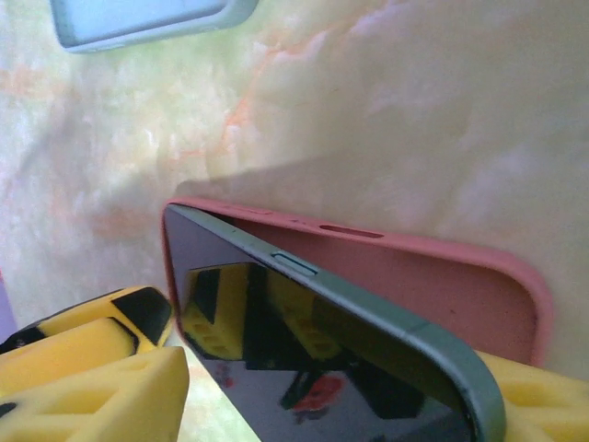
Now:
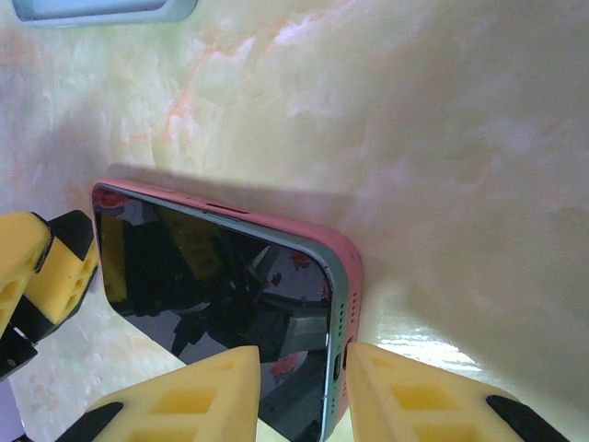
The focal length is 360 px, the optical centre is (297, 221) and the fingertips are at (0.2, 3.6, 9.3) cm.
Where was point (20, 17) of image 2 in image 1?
[63, 44]
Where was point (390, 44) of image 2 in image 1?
[499, 18]
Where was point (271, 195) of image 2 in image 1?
[352, 200]
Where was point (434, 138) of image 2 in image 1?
[564, 117]
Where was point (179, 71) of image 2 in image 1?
[237, 78]
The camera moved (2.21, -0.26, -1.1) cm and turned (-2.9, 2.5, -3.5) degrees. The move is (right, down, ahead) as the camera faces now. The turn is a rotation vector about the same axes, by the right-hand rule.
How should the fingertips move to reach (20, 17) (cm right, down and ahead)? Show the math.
Match in image 1: (63, 44)
Lens distortion: small
With the camera's turn undone = (63, 44) rotated by (2.9, -2.5, 3.5) degrees = (45, 0)
Disparity in x = 45 - 20 = 25 px
Pixels from centre = 45 - 297 = -252 px
Depth = (focal length · move right - pixels from centre · move ahead) / disparity = (360 · 2.21 - (-252) · (-1.1)) / 25 = (795.6 - 277.2) / 25 = 518.4 / 25 = 20.7 cm
Right of the camera ≈ -16.1 cm
Down from the camera ≈ -11.9 cm
Offset = (right, down, depth) - fingertips = (-16.1, -11.9, 20.7) - (0.2, 3.6, 9.3) = (-16.3, -15.5, 11.4) cm
If I closed now, would that point be between the fingertips? no
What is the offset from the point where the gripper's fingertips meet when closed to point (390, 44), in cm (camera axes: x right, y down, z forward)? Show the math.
Match in image 1: (499, 18)
Lens distortion: small
With the camera's turn undone = (499, 18) rotated by (2.9, -2.5, 3.5) degrees = (497, 11)
Disparity in x = 497 - 390 = 107 px
Pixels from centre = 497 - 297 = 200 px
Depth = (focal length · move right - pixels from centre · move ahead) / disparity = (360 · 2.21 - 200 · (-1.1)) / 107 = (795.6 - (-220)) / 107 = 1015.6 / 107 = 9.5 cm
Right of the camera = (x - centre x) · depth / focal length = (390 - 297) · 9.5 / 360 = 2.5 cm
Down from the camera = (y - centre y) · depth / focal length = (44 - 221) · 9.5 / 360 = -4.7 cm
Offset = (right, down, depth) - fingertips = (2.5, -4.7, 9.5) - (0.2, 3.6, 9.3) = (2.3, -8.3, 0.2) cm
If I closed now, would that point be between the fingertips? no
